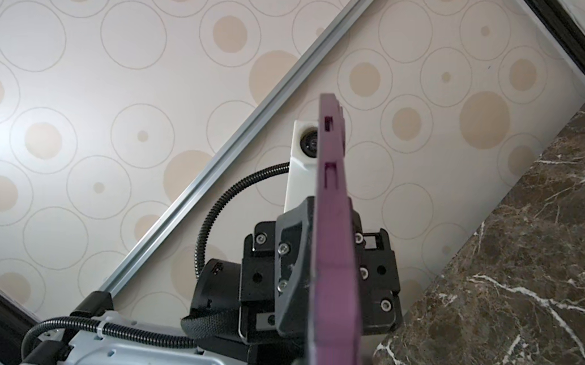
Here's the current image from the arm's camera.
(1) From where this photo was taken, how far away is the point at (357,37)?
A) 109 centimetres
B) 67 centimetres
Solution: B
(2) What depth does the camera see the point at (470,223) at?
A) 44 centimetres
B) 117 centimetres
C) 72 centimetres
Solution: C
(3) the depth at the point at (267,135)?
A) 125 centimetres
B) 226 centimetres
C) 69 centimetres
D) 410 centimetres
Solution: C
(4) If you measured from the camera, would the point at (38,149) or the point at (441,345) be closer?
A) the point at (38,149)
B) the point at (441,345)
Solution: B
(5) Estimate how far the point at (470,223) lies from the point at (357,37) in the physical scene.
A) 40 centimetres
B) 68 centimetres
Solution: A
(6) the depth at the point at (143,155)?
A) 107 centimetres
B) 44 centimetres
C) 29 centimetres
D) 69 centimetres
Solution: D
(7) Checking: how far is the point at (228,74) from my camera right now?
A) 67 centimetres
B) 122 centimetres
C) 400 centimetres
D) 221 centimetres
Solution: A
